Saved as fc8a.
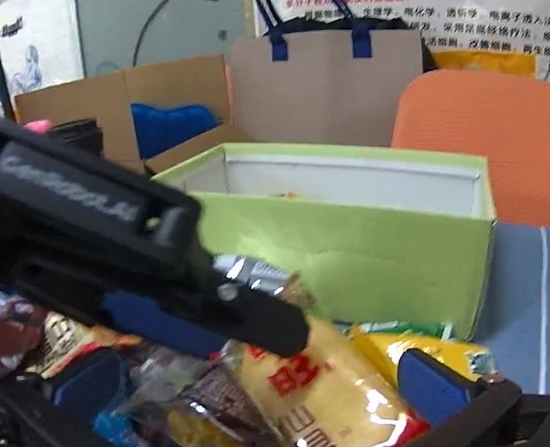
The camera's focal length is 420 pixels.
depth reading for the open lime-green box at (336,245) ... 0.279m
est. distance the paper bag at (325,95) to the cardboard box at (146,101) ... 0.459m
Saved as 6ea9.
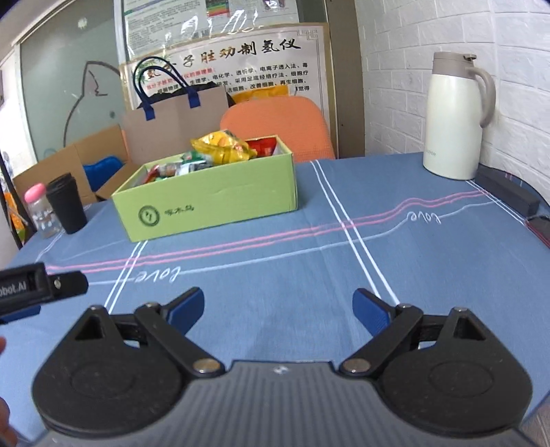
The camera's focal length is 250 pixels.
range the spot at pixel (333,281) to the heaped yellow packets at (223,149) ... 0.229m
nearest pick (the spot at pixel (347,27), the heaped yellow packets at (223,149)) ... The heaped yellow packets at (223,149)
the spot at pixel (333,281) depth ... 0.257m
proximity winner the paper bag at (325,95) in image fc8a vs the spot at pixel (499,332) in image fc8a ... The spot at pixel (499,332) in image fc8a
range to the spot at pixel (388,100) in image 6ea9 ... 0.829m
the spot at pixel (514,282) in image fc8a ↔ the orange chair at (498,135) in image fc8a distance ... 0.403m
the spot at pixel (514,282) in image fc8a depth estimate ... 0.322m
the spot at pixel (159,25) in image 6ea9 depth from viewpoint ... 0.781m
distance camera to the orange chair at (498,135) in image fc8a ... 0.634m
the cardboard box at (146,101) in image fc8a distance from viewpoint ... 1.027m
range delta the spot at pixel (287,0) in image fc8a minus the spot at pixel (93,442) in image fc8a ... 0.999m
